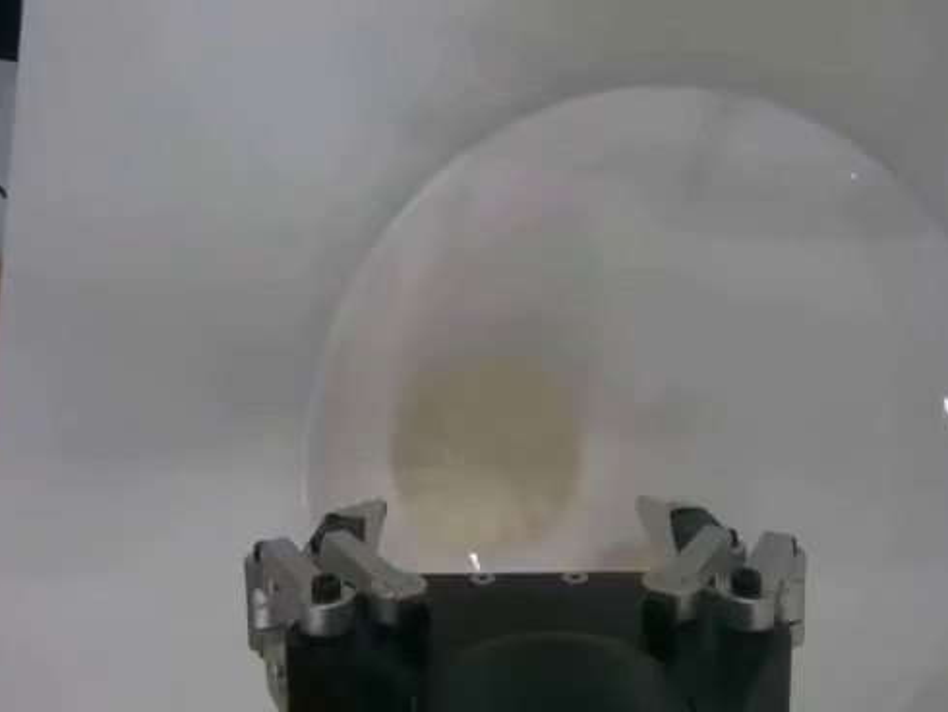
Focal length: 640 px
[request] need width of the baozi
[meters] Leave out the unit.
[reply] 0.082
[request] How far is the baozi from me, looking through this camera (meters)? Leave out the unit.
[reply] 0.275
